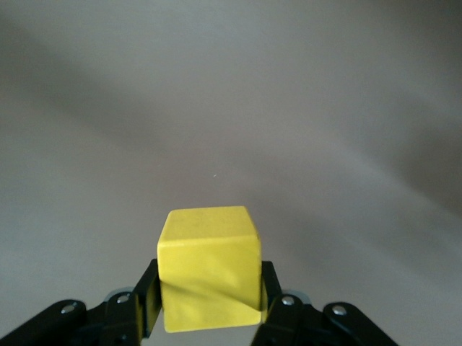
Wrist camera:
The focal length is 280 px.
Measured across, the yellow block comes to 52 millimetres.
